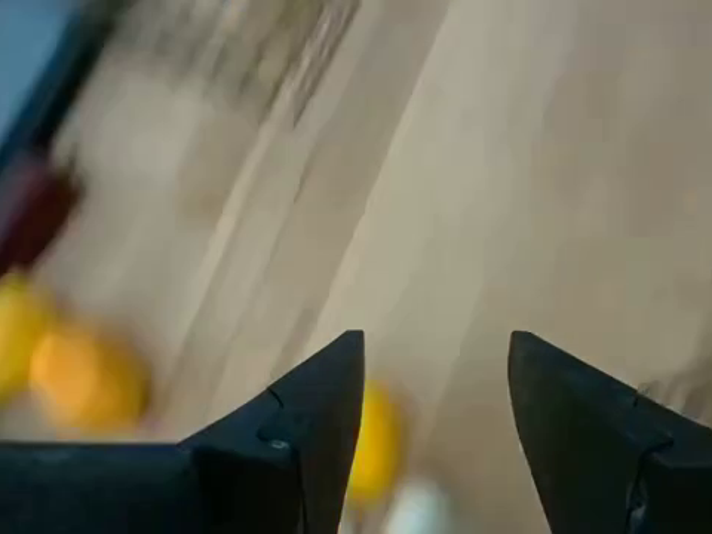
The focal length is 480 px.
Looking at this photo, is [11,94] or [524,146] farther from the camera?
[11,94]

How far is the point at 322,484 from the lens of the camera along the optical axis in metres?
0.073

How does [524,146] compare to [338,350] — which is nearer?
[338,350]

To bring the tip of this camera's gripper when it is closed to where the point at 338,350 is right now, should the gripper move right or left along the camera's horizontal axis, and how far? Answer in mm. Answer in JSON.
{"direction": "left", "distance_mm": 22}

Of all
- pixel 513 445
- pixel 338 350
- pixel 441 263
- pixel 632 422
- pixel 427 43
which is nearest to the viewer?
pixel 632 422

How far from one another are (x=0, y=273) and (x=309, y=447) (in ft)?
1.175

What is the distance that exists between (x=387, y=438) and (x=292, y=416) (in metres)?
0.212

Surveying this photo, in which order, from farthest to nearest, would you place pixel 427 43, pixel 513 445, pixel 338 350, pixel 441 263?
1. pixel 427 43
2. pixel 441 263
3. pixel 513 445
4. pixel 338 350

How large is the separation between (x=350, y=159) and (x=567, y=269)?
0.167 m

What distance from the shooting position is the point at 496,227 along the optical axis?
1.056 ft

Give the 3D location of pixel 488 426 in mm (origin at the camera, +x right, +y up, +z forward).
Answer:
(84, -100, 294)

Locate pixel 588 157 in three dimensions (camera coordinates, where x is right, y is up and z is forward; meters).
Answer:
(0.163, 0.076, 0.324)

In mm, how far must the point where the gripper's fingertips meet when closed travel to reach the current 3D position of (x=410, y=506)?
178

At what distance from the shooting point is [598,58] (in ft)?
1.113

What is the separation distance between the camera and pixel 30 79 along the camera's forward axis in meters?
0.371

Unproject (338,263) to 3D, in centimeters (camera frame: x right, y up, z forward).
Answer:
(-1.1, 0.2, 32.9)

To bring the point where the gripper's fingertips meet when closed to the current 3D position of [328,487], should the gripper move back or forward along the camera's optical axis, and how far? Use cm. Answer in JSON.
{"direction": "back", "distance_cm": 3.2}

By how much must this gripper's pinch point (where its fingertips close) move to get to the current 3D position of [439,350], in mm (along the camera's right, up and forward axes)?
(36, -34, 200)

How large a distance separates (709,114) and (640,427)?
14.15 inches

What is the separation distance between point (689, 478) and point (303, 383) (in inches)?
2.10

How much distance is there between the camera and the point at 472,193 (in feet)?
1.078

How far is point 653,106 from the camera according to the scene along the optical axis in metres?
0.326

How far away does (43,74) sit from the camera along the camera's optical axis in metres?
0.371

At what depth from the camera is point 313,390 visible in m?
0.075

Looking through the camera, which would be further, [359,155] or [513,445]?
[359,155]

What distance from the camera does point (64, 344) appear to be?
0.952ft
